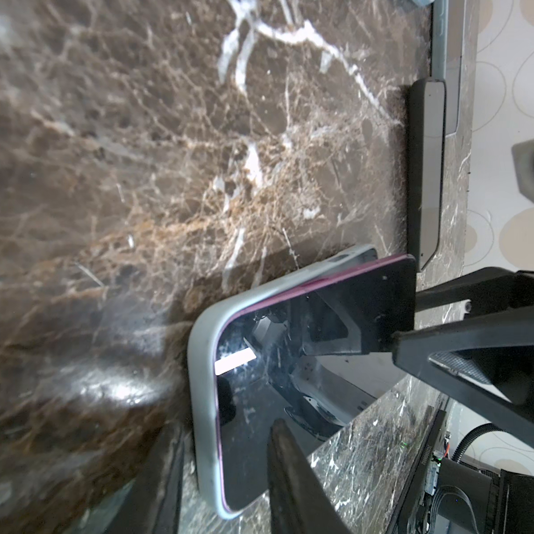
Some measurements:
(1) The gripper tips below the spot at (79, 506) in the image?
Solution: No.
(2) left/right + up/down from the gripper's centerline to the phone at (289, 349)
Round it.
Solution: Slide 1 inch right and 0 inches up.
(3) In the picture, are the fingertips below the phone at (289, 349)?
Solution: Yes.
